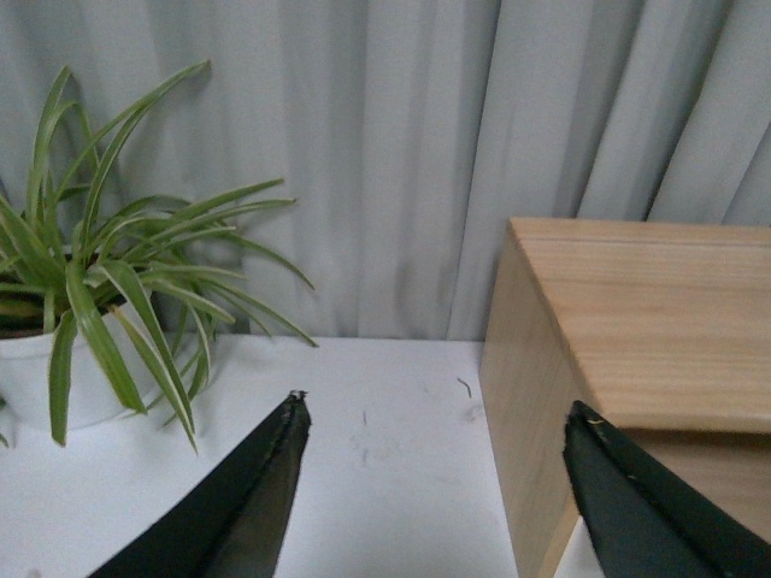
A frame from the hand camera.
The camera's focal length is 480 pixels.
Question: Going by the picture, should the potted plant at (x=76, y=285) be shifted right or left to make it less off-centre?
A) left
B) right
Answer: B

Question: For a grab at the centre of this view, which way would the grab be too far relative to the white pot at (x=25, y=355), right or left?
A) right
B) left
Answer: A

